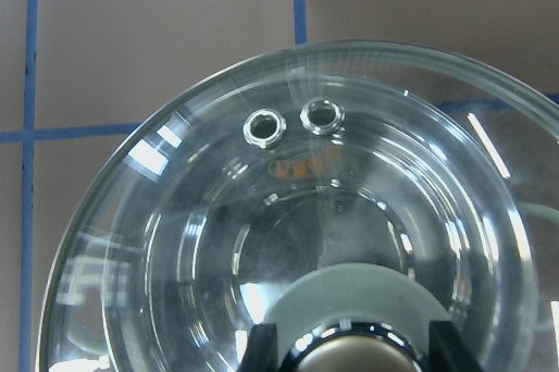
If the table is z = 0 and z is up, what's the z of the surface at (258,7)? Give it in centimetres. 0.0
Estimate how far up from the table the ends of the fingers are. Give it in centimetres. 23.6
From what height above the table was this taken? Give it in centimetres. 40.2
